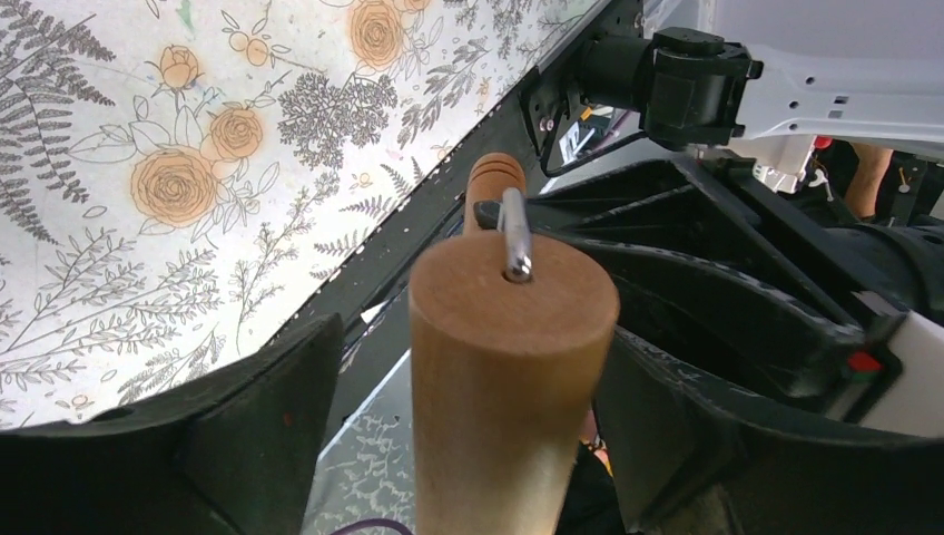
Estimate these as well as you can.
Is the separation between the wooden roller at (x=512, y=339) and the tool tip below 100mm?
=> Yes.
